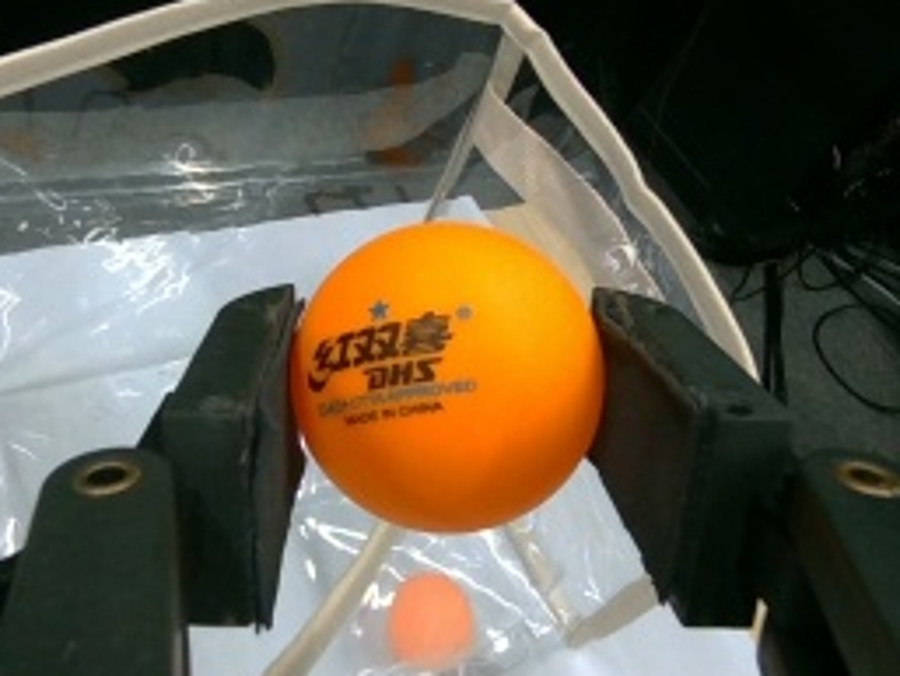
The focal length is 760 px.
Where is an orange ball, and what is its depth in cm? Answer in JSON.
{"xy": [428, 621], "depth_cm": 31.9}
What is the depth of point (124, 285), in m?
0.42
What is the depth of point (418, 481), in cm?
7.2
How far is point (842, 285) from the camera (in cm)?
159.7
